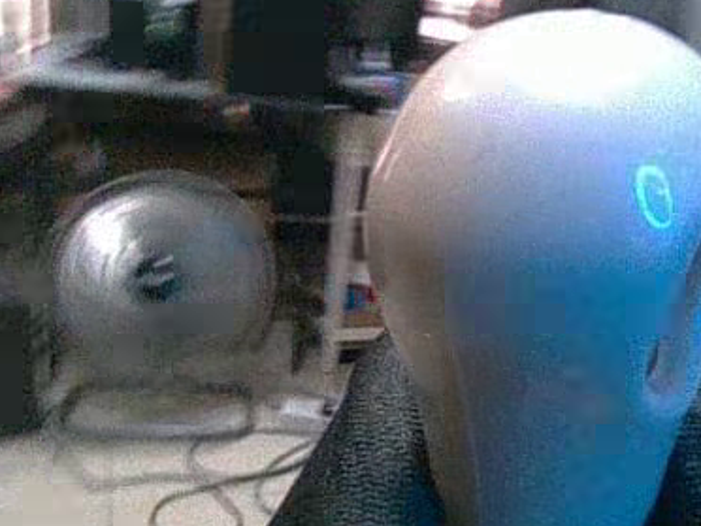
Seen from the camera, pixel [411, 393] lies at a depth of seven centimetres.
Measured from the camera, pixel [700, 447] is six centimetres away.
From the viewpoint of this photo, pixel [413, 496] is six centimetres away.
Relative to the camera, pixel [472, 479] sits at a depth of six centimetres.
